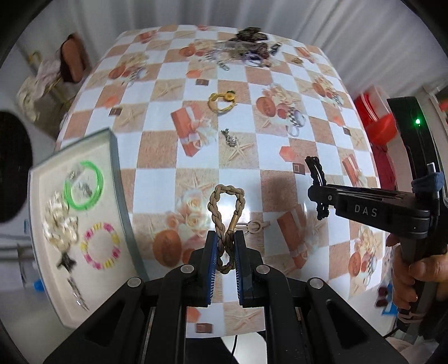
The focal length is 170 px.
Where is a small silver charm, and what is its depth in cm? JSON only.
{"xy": [230, 138], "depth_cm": 27.1}
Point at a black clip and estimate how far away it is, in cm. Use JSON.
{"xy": [316, 174], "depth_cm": 19.1}
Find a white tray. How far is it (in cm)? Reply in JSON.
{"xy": [117, 179], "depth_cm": 20.9}
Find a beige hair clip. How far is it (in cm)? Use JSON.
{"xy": [253, 225], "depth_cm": 24.6}
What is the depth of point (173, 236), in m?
0.225
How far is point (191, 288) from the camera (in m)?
0.070
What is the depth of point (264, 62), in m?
0.330
